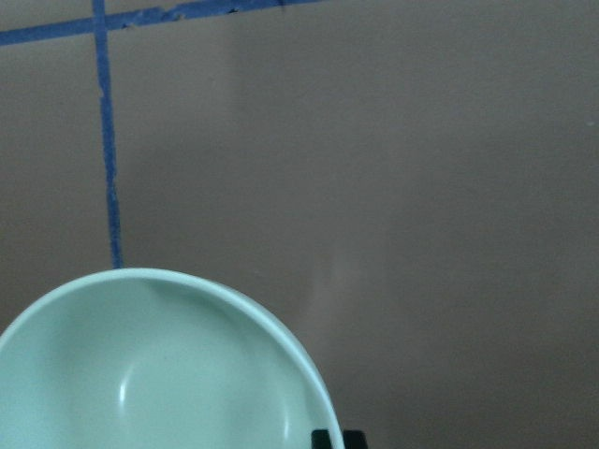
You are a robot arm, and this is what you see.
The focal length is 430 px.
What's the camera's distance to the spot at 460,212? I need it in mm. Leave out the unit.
237
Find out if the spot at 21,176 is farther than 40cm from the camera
No.
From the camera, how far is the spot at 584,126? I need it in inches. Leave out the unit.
8.5
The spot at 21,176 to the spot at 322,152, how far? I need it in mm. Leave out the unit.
230
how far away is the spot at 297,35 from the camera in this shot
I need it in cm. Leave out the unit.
25.0
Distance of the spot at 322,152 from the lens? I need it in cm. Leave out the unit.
25.5
